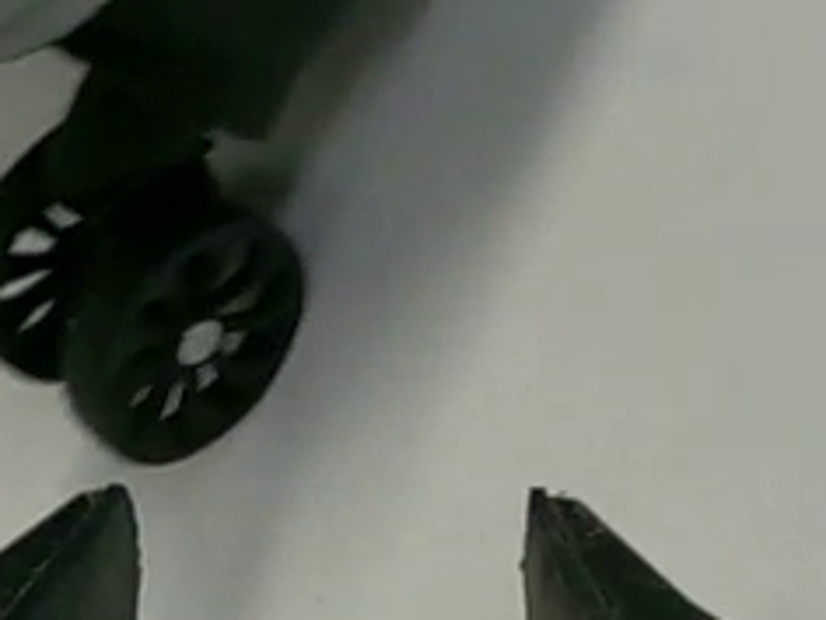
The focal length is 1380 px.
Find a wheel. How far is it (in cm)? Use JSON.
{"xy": [194, 285], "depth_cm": 25.5}
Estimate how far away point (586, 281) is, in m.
0.244
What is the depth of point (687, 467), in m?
0.232
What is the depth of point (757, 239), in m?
0.227
